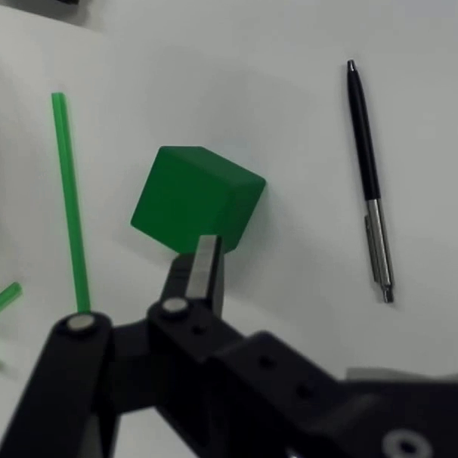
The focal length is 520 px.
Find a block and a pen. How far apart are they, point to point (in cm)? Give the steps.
Block: at (188, 196), depth ≈ 27.5 cm
Pen: at (363, 137), depth ≈ 28.5 cm
Difference across the image ≈ 10.1 cm
Depth difference = 28.5 - 27.5 = 1.0 cm
Total distance = √(difference across the image² + depth difference²) = √(10.1² + 1.0²) = 10.1 cm
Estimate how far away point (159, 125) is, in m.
0.33
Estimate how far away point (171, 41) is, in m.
0.33
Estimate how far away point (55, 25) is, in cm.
35.4
